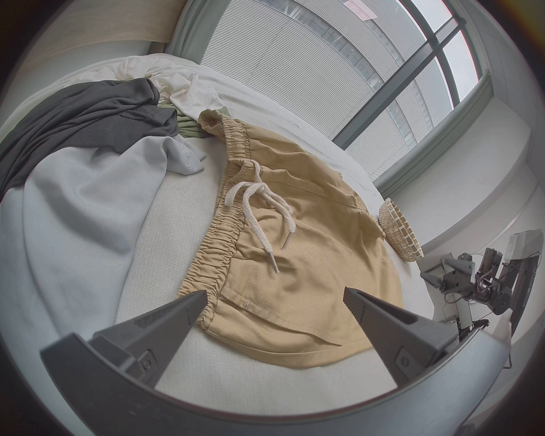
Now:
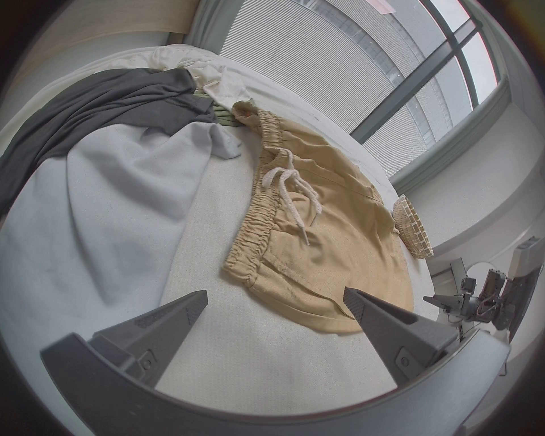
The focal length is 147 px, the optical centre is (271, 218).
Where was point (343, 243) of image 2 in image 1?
[325, 261]
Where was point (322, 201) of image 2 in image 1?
[298, 216]
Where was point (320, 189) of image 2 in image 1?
[296, 202]
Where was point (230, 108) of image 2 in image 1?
[197, 118]
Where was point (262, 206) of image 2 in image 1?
[221, 230]
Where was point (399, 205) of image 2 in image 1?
[384, 209]
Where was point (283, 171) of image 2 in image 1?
[248, 186]
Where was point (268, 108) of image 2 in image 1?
[242, 116]
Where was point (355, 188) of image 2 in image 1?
[336, 197]
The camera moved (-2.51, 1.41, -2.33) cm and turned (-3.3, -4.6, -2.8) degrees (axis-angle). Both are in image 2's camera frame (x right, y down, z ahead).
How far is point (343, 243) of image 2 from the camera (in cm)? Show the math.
Match in image 1: (325, 261)
Lens distortion: too large to triangulate
Depth by eye ≈ 21.8 cm
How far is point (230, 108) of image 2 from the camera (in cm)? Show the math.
Match in image 1: (197, 118)
Lens distortion: too large to triangulate
Depth by eye ≈ 21.7 cm
